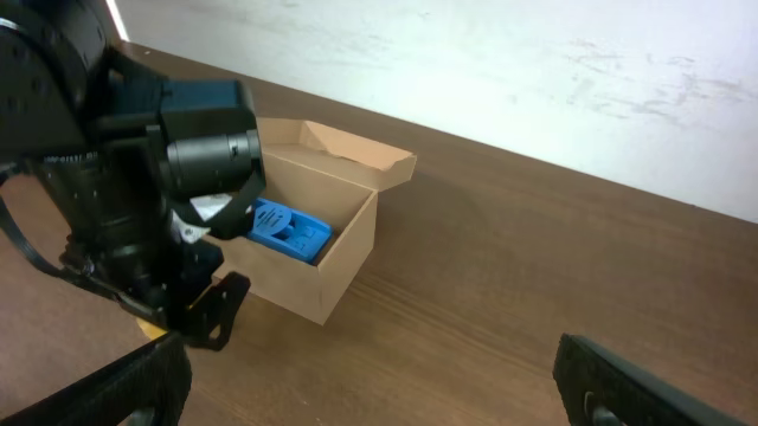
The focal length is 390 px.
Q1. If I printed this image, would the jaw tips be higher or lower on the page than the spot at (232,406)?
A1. Higher.

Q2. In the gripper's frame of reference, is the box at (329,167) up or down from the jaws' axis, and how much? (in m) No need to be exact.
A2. Down: 0.09 m.

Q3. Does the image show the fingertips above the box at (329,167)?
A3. No.

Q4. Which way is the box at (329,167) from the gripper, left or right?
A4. Left.

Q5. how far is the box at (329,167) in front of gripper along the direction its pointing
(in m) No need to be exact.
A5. 0.41 m.

